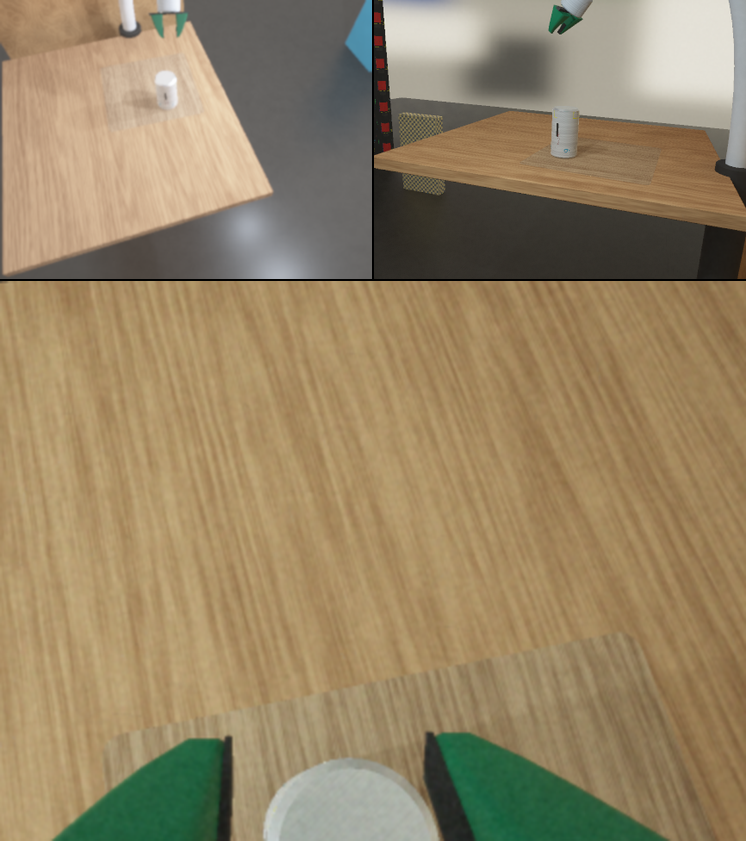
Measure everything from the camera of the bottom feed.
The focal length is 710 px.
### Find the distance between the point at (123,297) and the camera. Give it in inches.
Estimated at 18.6 inches.

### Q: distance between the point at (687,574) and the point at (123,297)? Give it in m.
roughly 0.415 metres

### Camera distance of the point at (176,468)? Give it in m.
That's 0.440 metres.

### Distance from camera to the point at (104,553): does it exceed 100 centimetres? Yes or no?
No.

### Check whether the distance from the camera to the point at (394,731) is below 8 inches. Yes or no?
No.

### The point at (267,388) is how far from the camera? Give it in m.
The depth is 0.467 metres.

